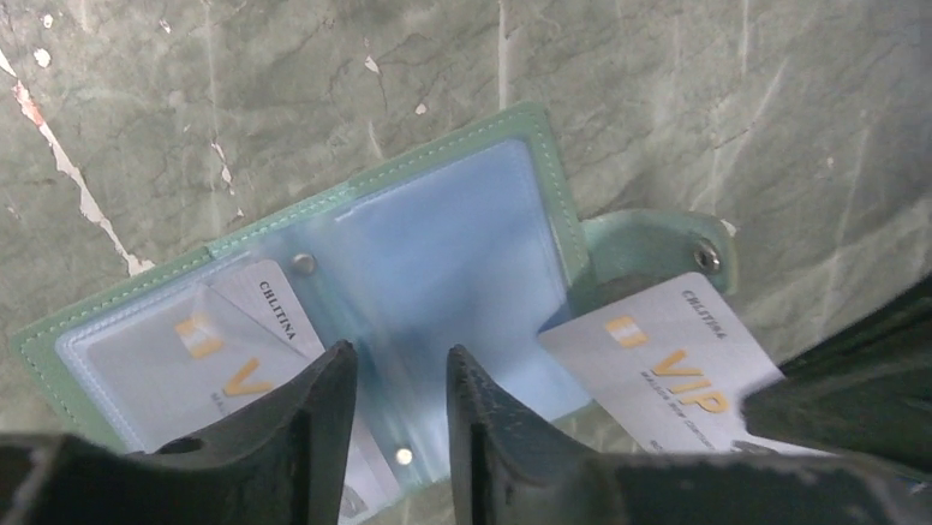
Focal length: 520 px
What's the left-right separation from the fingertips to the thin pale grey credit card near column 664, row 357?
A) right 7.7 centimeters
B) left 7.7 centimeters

A

